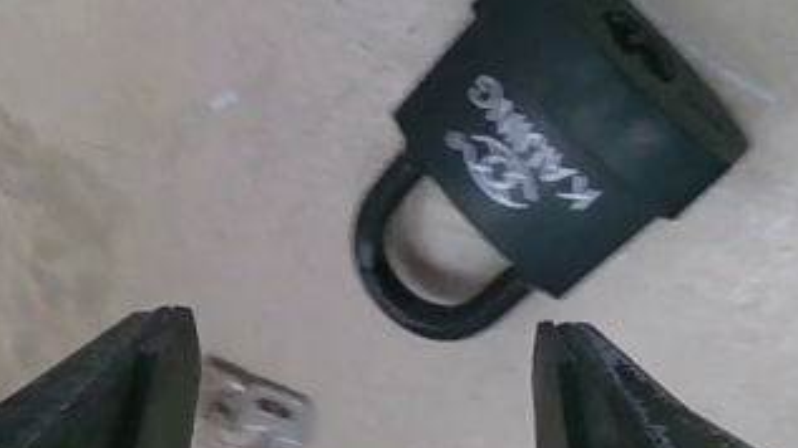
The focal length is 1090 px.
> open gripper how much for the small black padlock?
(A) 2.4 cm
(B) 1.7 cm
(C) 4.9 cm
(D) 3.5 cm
(C)
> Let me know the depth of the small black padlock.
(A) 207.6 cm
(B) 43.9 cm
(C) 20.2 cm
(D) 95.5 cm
(C)
